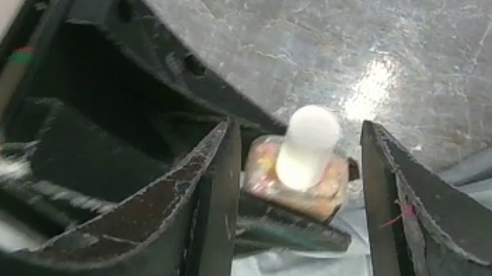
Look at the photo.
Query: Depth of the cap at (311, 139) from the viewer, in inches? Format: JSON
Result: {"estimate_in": 6}
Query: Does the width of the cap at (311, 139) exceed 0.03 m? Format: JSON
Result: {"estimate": false}
